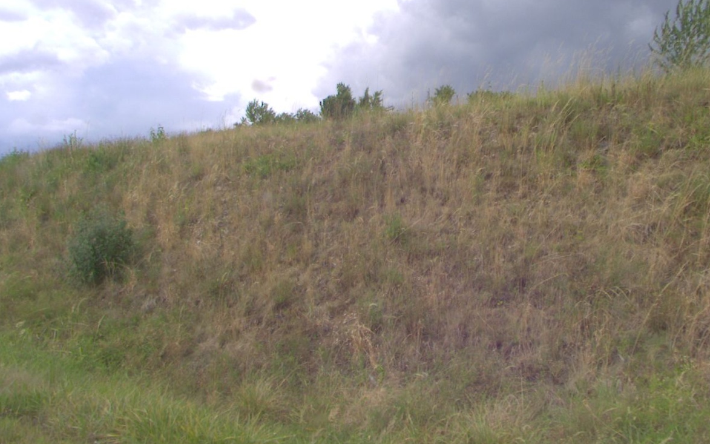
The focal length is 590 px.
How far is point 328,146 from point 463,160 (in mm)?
3153

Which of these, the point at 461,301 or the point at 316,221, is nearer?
the point at 461,301

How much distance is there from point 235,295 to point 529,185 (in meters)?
4.25

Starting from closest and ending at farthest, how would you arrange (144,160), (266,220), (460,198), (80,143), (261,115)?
(460,198)
(266,220)
(144,160)
(80,143)
(261,115)

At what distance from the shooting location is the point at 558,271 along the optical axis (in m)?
6.36

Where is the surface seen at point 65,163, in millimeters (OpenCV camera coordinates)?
(-7791, -1526, 16814)

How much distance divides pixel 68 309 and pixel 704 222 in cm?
857

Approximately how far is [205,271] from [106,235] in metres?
2.20

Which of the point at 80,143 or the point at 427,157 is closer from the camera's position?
the point at 427,157

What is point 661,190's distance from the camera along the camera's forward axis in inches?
265

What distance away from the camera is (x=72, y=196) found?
14.4 meters

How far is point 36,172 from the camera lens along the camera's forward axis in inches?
703

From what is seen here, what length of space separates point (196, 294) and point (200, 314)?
57cm

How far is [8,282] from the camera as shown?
34.9 ft

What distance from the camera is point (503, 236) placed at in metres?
7.08

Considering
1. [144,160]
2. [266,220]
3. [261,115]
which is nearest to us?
[266,220]

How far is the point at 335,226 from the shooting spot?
29.1 feet

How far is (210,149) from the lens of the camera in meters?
13.9

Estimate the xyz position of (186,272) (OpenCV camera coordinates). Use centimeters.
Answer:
(-253, 73, 928)

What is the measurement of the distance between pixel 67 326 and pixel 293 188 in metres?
3.82

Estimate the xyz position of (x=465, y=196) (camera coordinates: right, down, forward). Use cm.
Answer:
(151, -33, 802)

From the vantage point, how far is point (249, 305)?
791cm
